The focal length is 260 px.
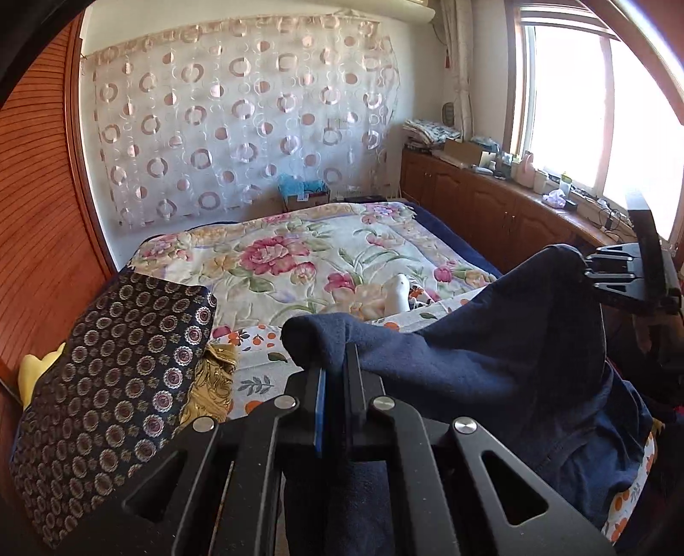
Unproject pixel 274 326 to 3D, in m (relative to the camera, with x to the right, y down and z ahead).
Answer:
(-0.155, 0.096, 0.662)

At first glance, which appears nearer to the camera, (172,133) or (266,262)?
(266,262)

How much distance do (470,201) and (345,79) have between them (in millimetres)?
1170

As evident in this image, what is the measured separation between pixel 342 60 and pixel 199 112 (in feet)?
3.29

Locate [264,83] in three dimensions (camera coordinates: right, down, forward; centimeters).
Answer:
(-44.9, -130.3, 126.7)

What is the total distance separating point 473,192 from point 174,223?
1981 mm

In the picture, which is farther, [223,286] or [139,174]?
[139,174]

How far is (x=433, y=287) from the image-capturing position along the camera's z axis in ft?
2.63

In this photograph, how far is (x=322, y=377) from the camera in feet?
0.29

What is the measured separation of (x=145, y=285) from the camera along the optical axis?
0.18 metres

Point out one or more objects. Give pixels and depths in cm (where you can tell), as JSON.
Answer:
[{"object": "dark patterned pillow", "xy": [115, 380], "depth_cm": 12.1}, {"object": "wooden cabinet", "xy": [491, 205], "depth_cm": 128.4}, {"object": "dark navy garment", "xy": [491, 364]}, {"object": "floral quilt", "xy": [308, 252], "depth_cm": 94.2}]

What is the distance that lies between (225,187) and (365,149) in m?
1.03

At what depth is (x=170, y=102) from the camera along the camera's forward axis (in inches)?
43.13

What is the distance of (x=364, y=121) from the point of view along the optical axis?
1.61 metres

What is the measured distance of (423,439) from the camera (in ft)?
0.18

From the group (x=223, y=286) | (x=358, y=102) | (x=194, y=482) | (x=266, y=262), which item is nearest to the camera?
(x=194, y=482)

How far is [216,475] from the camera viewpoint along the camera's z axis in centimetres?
5.1

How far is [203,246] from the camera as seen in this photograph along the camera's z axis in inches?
39.17
